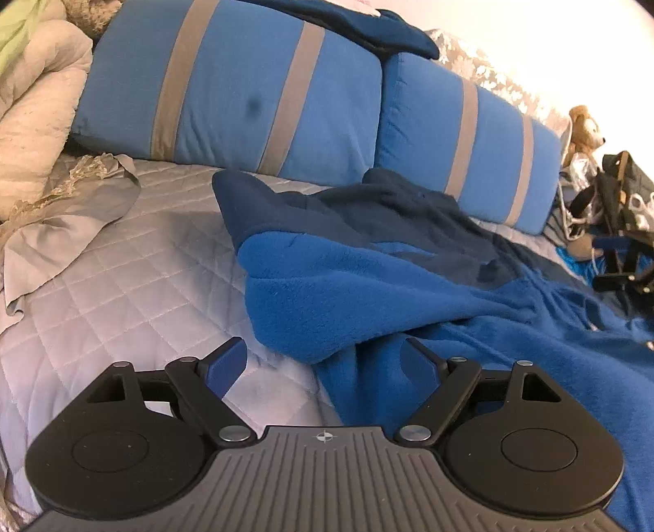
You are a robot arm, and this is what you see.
I need the actual distance from the point at (393, 124) to the point at (426, 244), not the on-screen one. Reply in plain English. Answer: Somewhere around 27.5 centimeters.
Quick check: how far is the point at (365, 187) from the point at (198, 156)? Reply in plain English. Answer: The distance is about 28.2 centimeters.
Estimate how far from the lens the point at (528, 264) is. Reply in plain English. Answer: I'd estimate 50.2 centimeters.
Which is at less depth: the point at (358, 98) or the point at (426, 244)? Reply in plain English. Answer: It looks like the point at (426, 244) is nearer.
Estimate how far from the lens the point at (365, 187) is. Reply in plain English. Answer: That's 47.7 centimeters.
Does the point at (198, 156) sit beyond the 90 centimeters mark from the camera? Answer: No.
